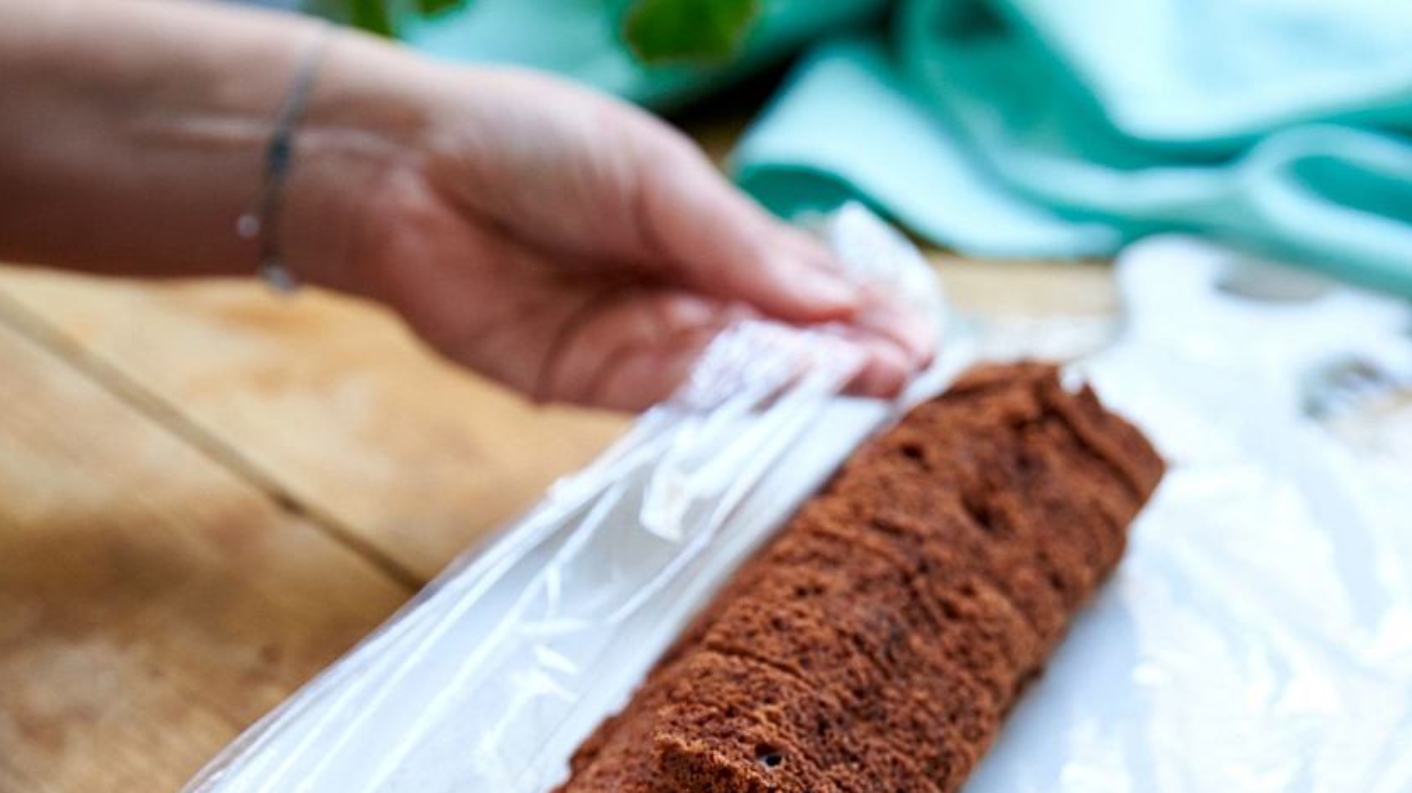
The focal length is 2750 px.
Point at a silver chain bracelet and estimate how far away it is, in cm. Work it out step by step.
Location: (278, 171)
Endpoints: (259, 276), (325, 24)
Apparent span = sqrt((325 - 259)**2 + (276 - 24)**2) = 260 px
Physical span ~ 6.1 cm
Depth = focal length * physical span / apparent span = 2750 * 6.1 / 260 = 64.5 cm
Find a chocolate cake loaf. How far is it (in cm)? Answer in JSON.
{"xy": [795, 749], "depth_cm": 51.0}
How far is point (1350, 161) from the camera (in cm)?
69.6
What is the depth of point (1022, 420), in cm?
59.2
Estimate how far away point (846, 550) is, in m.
0.553
